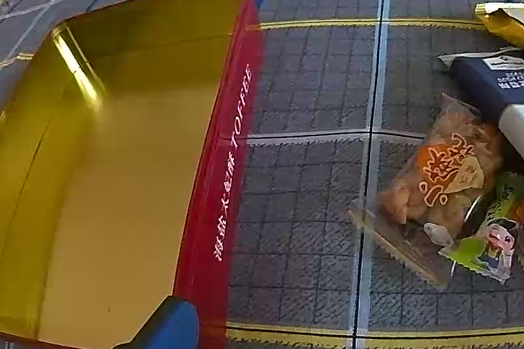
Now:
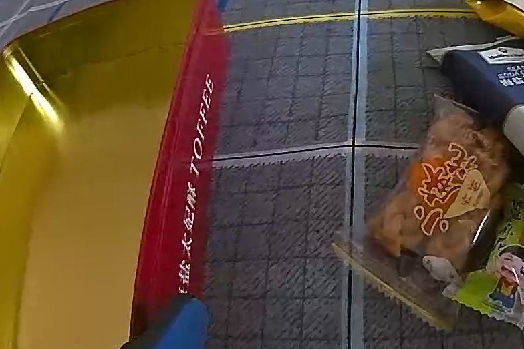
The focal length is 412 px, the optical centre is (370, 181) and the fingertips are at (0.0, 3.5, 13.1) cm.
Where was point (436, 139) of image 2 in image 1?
[441, 130]
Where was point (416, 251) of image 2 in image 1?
[419, 220]
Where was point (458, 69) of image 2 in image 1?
[463, 73]
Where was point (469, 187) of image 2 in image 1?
[466, 169]
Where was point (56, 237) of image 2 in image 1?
[94, 201]
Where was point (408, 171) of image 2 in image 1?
[416, 155]
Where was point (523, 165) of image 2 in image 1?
[514, 155]
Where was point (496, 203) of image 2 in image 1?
[489, 185]
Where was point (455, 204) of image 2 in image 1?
[454, 183]
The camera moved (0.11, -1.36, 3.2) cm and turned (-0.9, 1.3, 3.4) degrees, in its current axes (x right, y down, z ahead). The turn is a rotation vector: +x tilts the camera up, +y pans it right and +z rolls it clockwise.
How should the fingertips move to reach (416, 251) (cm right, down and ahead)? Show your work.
Same point in image 1: (419, 220)
Lens distortion: small
Without the rotation = (419, 220) rotated by (0.9, -1.3, -3.4) degrees = (412, 211)
Disparity in y = 211 - 251 = -40 px
Pixels from centre = 211 - 181 = 30 px
Depth = (focal length × move down - pixels from centre × move ahead) / disparity = (412 × (-1.36) - 30 × 3.2) / (-40) = (-560.32 - 96) / (-40) = -656.32 / (-40) = 16.4 cm
Right of the camera = (x - centre x) × depth / focal length = (416 - 370) × 16.4 / 412 = 1.8 cm
Down from the camera = (y - centre y) × depth / focal length = (251 - 181) × 16.4 / 412 = 2.8 cm
Offset = (right, down, depth) - fingertips = (1.8, 2.8, 16.4) - (0.0, 3.5, 13.1) = (1.8, -0.7, 3.3) cm
Would closing now pinch that exact spot? no
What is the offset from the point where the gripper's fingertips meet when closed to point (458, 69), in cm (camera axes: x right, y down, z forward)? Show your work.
Same point in image 1: (463, 73)
Lens distortion: too large to triangulate
Estimated depth ≈ 20.0 cm
Right of the camera ≈ 4.4 cm
Down from the camera ≈ -5.7 cm
Offset = (right, down, depth) - fingertips = (4.4, -5.7, 20.0) - (0.0, 3.5, 13.1) = (4.4, -9.2, 6.9) cm
Would closing now pinch that exact spot? no
